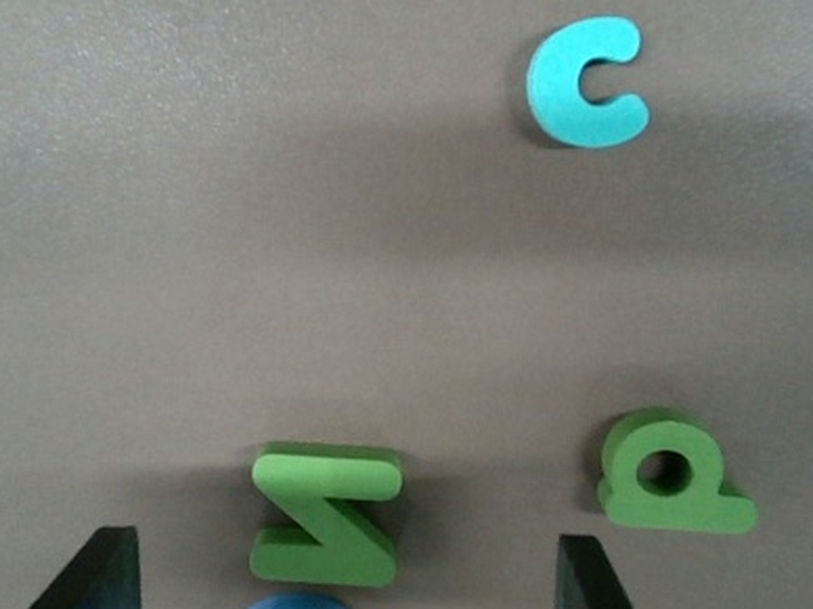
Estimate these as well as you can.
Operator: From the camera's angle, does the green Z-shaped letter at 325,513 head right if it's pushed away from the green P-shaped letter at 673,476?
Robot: no
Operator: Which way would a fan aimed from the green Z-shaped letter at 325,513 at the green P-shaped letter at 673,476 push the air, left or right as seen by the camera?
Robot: right
